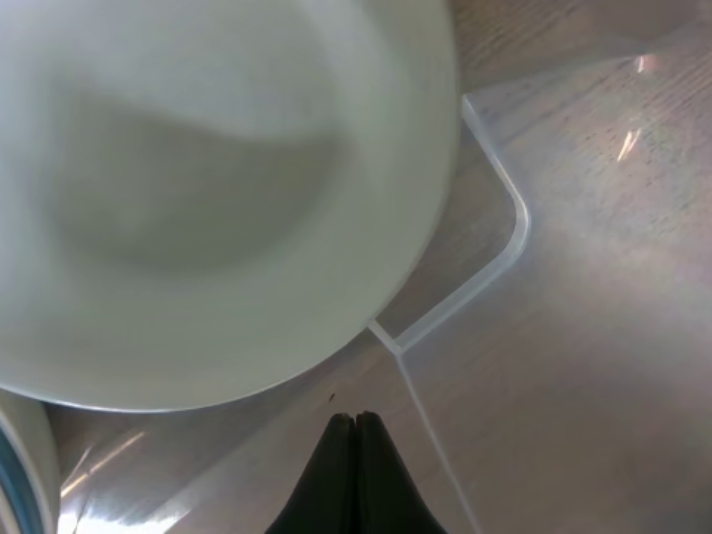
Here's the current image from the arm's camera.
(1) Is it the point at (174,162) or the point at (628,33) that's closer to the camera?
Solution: point at (174,162)
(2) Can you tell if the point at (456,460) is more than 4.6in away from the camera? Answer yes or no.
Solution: yes
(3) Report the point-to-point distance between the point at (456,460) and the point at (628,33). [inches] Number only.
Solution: 7.6
